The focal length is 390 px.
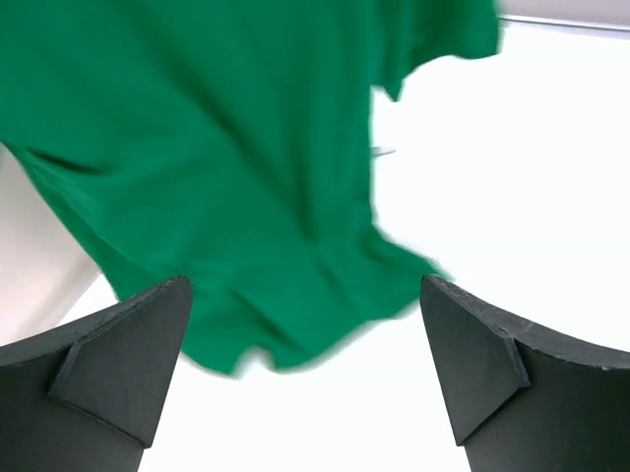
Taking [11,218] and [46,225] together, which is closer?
[11,218]

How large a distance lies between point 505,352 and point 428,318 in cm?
5.9

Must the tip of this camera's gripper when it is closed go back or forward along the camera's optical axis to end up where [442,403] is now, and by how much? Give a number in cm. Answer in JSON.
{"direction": "forward", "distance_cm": 24.9}

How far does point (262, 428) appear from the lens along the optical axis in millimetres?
426

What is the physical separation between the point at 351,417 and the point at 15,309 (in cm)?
49.4

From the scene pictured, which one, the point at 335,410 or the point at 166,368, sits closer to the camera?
the point at 166,368

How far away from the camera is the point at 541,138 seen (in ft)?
1.765

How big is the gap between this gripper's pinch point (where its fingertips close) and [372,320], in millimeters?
313

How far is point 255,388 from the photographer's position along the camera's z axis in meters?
0.450

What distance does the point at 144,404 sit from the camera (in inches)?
4.37

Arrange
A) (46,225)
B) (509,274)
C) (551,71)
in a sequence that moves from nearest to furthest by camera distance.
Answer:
1. (509,274)
2. (46,225)
3. (551,71)

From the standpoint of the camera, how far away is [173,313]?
13.3 centimetres

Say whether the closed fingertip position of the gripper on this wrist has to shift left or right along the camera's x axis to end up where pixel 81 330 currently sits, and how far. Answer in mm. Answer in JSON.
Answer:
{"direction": "left", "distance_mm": 50}

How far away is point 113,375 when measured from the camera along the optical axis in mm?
95

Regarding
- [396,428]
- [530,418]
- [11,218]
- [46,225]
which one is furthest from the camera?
[46,225]

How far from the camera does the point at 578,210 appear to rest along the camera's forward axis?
47.1 cm

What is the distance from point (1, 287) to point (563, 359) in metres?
0.655

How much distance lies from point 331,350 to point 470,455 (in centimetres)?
34.8

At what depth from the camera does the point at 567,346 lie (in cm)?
7.6

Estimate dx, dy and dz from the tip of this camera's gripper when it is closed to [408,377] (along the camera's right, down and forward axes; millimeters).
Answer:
(104, 132, 269)

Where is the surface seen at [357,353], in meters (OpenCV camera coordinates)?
(0.046, 0.130, 0.445)

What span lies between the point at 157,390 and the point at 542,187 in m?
0.524

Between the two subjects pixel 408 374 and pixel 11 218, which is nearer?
pixel 408 374

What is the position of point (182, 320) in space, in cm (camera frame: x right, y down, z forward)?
(-5.0, 2.9, 14.2)

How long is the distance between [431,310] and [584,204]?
452 millimetres

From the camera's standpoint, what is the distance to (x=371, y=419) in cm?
40.5

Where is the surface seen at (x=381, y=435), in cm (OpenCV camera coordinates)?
(6.6, 20.1, 39.6)
